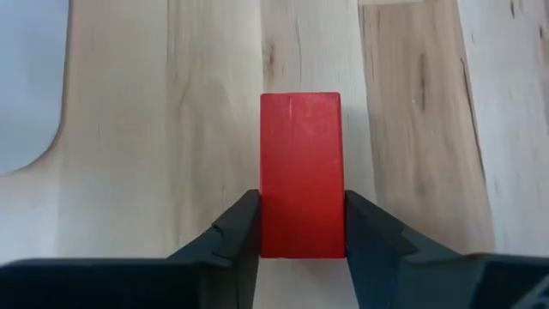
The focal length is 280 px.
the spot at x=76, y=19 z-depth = 11.5 cm
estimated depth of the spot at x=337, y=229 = 9.1 cm
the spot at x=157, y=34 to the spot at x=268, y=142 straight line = 6.7 cm
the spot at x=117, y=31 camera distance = 11.4 cm
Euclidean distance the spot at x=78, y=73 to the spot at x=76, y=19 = 2.4 cm
